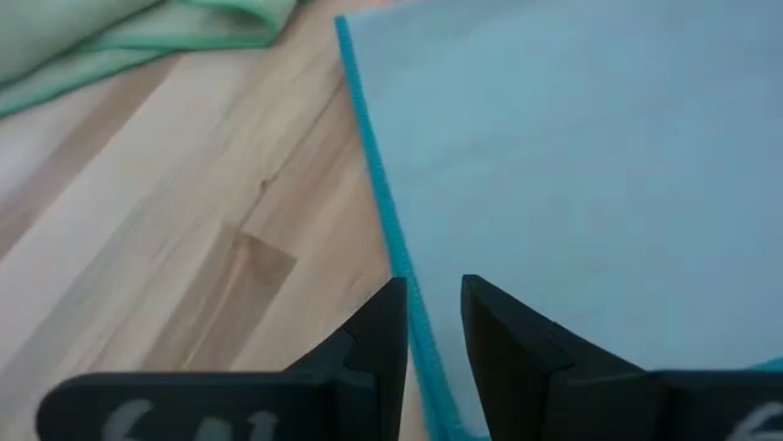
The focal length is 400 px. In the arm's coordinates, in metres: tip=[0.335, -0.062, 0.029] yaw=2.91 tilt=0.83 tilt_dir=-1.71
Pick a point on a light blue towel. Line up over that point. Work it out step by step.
Light blue towel: pixel (571, 118)
Spot straight below the gripper: (434, 323)
Offset right in the image ~ 0.062 m
Offset up in the image ~ 0.085 m
Image right, in the arm's axes = (cos(yaw), sin(yaw)) = (cos(2.91), sin(2.91)) = (-0.973, 0.230)
Image up, in the arm's axes = (-sin(yaw), cos(yaw)) = (-0.230, -0.973)
Move = offset right * image right + offset up * image up = 0.062 * (-0.973, 0.230) + 0.085 * (-0.230, -0.973) = (-0.080, -0.068) m
Goal = tip + move = (0.335, -0.062) + (-0.080, -0.068) = (0.255, -0.130) m
Length of the move = sqrt((-0.080)**2 + (-0.068)**2) = 0.105 m
Lined up to begin with (within 0.02 m)? 0.105 >= 0.02, so no
